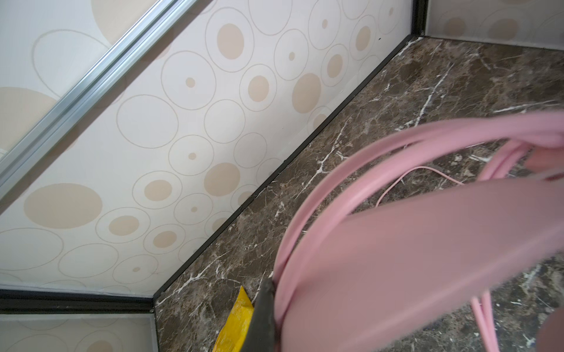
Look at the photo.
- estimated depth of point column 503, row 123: 0.055m
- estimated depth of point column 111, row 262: 0.502m
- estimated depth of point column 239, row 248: 0.542m
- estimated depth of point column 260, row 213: 0.563m
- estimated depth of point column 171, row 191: 0.497m
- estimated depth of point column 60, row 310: 0.457m
